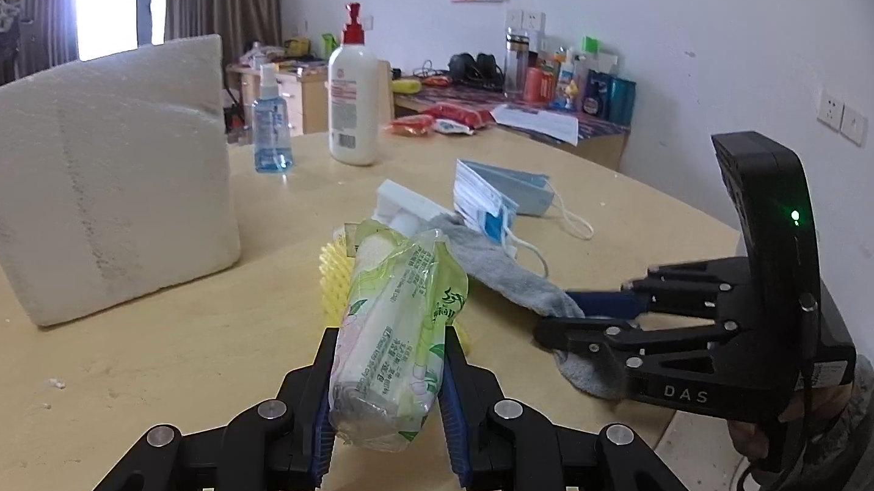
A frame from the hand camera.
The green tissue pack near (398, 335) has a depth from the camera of 9.9 centimetres.
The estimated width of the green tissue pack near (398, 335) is 3.0 centimetres.
